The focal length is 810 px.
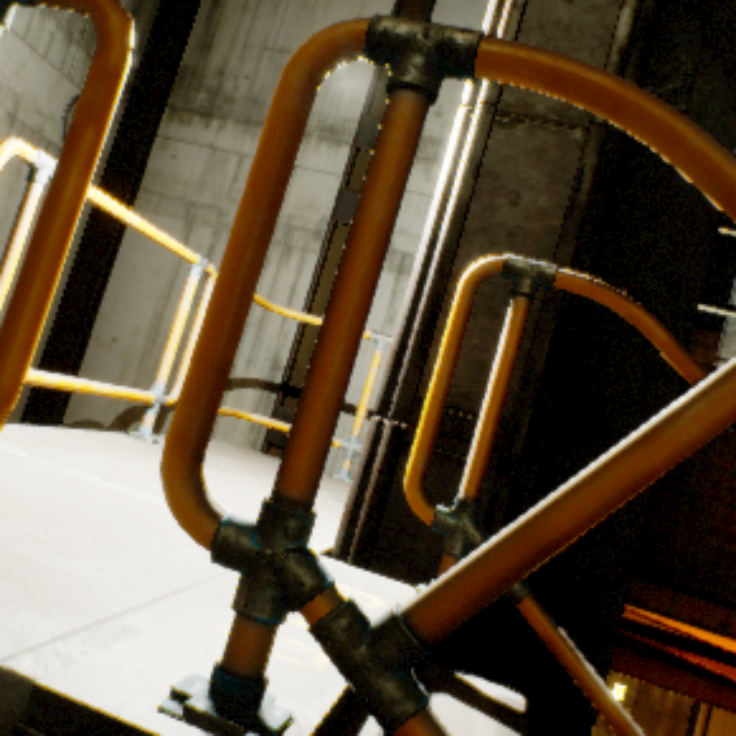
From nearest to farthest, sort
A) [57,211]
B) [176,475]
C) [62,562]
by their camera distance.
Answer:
[176,475] → [57,211] → [62,562]

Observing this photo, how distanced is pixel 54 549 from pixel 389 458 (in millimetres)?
1650

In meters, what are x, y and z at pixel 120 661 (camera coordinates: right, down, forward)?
(-0.48, 0.56, 1.59)

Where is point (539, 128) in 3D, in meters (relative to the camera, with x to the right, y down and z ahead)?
(0.77, -1.10, 3.67)

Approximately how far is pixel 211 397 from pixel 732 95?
334cm

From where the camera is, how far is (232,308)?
5.06 ft

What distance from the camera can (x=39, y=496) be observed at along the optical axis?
2.82m

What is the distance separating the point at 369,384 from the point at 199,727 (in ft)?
19.4

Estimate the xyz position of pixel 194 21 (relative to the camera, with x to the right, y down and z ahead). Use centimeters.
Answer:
(-256, -508, 1143)

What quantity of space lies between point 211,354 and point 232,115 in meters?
10.4

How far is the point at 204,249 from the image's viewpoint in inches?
434

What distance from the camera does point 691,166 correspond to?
1434mm

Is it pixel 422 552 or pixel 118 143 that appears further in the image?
pixel 118 143

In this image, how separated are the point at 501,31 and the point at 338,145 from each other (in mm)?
7384

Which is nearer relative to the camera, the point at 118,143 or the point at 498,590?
the point at 498,590

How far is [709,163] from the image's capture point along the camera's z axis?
1.42 metres

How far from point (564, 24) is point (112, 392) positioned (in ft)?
10.8

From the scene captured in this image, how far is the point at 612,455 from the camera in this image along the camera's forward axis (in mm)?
1406

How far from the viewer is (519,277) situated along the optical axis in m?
3.16

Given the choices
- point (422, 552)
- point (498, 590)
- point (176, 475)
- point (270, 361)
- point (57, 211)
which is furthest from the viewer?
point (270, 361)

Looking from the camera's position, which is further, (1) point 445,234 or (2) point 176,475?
(1) point 445,234

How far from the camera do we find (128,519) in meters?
2.90

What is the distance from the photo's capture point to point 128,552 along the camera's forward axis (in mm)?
2434
